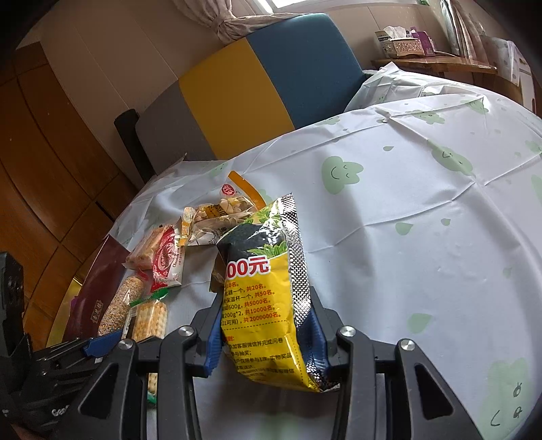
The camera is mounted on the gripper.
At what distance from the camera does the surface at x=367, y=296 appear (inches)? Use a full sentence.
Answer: From where the picture was taken, the surface at x=367, y=296 is about 4.0 inches away.
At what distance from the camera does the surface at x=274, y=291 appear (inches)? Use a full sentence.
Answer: From where the picture was taken, the surface at x=274, y=291 is about 3.5 inches away.
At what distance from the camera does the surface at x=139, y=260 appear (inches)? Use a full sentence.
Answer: From where the picture was taken, the surface at x=139, y=260 is about 8.7 inches away.
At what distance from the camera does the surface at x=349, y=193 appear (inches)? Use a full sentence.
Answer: From where the picture was taken, the surface at x=349, y=193 is about 6.4 inches away.
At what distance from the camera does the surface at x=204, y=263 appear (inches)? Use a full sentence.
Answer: From where the picture was taken, the surface at x=204, y=263 is about 7.6 inches away.
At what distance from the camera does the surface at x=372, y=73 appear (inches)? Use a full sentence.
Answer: From where the picture was taken, the surface at x=372, y=73 is about 20.6 inches away.
